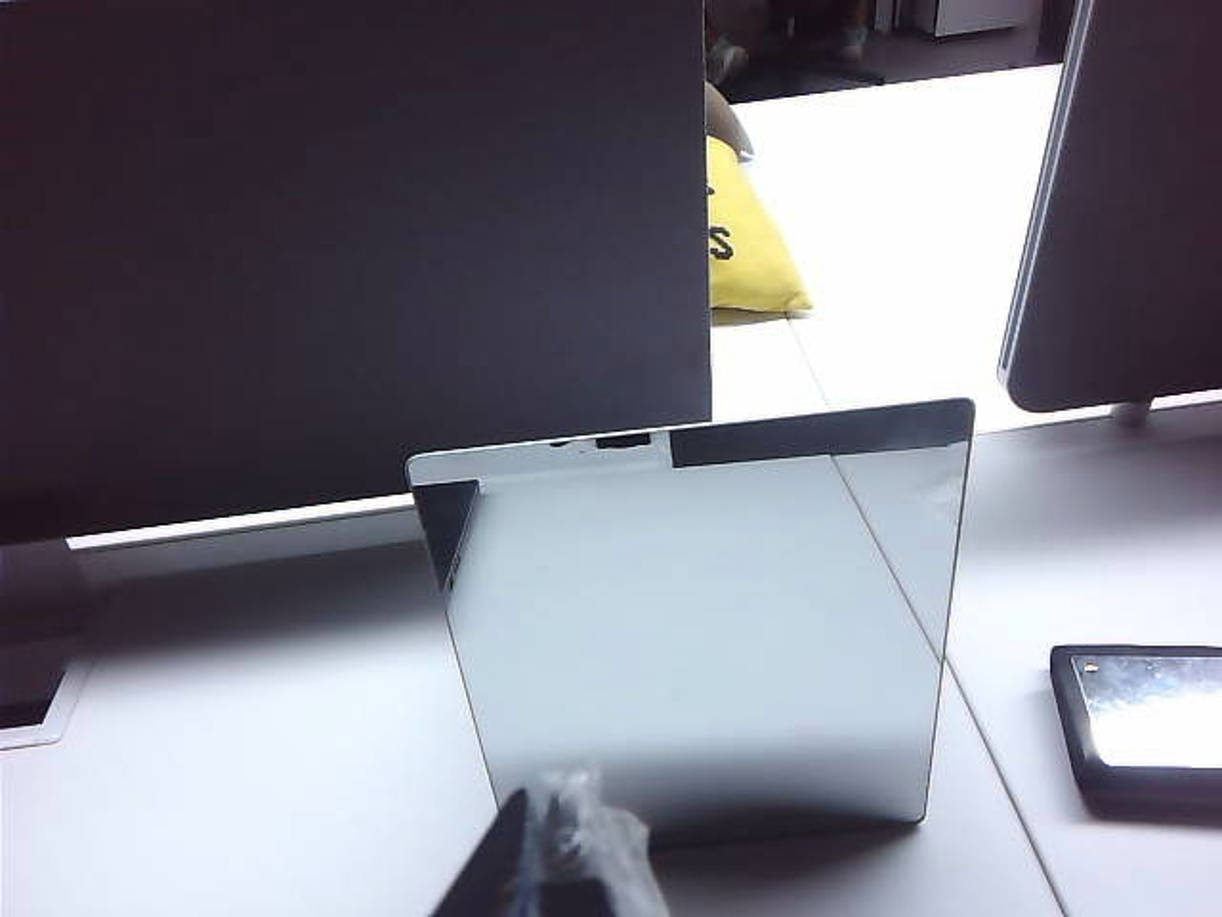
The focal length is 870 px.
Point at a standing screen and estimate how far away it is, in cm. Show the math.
Location: (709, 612)
Opposite edges: (459, 661), (949, 610)
Size in the image = √((949 - 459)² + (661 - 610)²) = 493 px
Real size ≈ 19.4 cm
Depth = focal length × real size / size in the image = 870 × 19.4 / 493 = 34.2 cm
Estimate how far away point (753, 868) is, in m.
0.410
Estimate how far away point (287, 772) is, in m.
0.473
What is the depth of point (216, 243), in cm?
47.7
